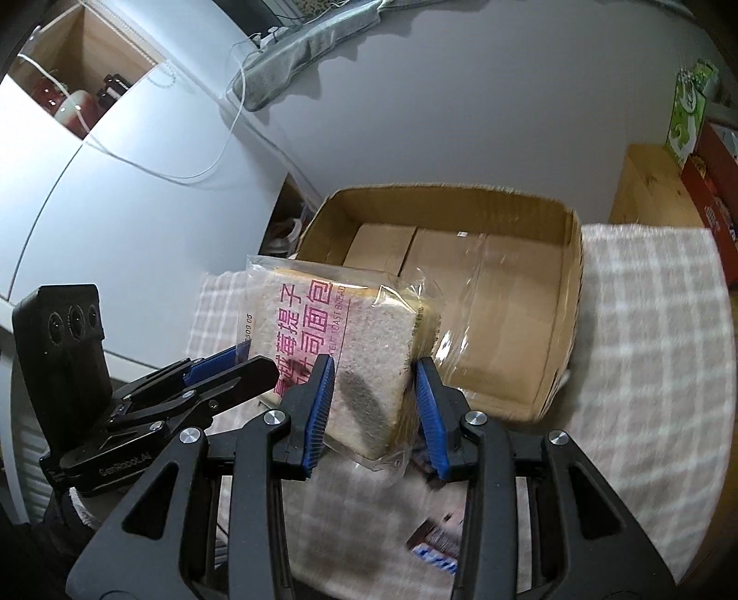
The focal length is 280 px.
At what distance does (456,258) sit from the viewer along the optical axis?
0.27 metres

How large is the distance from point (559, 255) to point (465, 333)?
0.379 ft

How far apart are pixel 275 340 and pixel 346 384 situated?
0.05 m

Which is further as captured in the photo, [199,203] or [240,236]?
[240,236]

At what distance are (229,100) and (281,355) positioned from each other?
70.5cm

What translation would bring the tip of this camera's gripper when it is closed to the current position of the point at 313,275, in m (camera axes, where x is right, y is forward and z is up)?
(-0.030, 0.011, 0.045)

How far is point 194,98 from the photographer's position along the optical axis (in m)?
0.47

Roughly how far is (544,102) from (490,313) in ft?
1.79

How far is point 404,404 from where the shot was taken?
0.379 ft

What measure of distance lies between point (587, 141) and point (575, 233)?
22.77 inches

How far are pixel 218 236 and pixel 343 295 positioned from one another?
0.57m

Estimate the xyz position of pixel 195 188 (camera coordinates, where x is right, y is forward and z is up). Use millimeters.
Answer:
(-383, 510, 227)

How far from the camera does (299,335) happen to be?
0.461ft

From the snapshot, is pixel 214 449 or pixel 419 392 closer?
pixel 214 449

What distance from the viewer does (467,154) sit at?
2.069 feet

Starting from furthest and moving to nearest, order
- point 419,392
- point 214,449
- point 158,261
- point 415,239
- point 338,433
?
point 158,261, point 415,239, point 338,433, point 419,392, point 214,449

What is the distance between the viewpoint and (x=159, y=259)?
0.44 metres

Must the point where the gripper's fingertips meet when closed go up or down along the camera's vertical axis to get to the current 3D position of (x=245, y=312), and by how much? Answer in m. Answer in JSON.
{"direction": "up", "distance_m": 0.024}

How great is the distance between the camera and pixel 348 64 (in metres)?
0.45

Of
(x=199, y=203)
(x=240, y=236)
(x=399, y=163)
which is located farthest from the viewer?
(x=399, y=163)

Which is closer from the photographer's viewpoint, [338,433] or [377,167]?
[338,433]

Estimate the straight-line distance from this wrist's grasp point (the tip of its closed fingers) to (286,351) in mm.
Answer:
49

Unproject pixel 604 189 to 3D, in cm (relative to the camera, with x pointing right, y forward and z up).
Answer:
(69.1, 58.3, 30.2)

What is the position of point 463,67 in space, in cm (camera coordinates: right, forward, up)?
(18.5, 41.3, 44.7)

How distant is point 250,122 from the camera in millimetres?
606

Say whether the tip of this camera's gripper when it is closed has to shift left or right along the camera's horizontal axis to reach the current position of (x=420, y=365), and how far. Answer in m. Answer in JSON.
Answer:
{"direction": "right", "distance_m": 0.019}

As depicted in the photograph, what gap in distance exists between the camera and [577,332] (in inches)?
7.63
